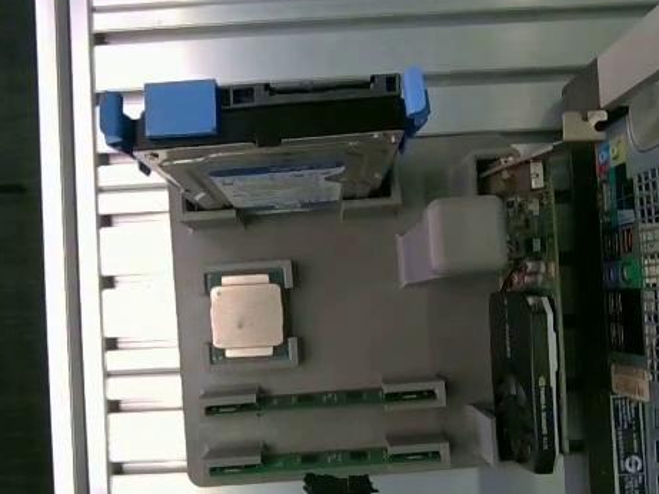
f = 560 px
what is distance of the CPU near (249, 319) to the camera
335 mm
How far is the grey tray near (328, 244) from me, looking through this camera?
353 mm
Which sits further from the lens, the ram near (328, 454) or the drive near (270, 153)?
the ram
Tell me the distance from the viewpoint to the spot at (359, 223).
355 mm
What depth does the camera see the spot at (292, 427) at?
342 mm
The spot at (25, 351) is further than the spot at (329, 217) by how much?
812 mm
Which lies at a shorter distance from the camera: the spot at (656, 486) or the spot at (96, 22)?
the spot at (656, 486)
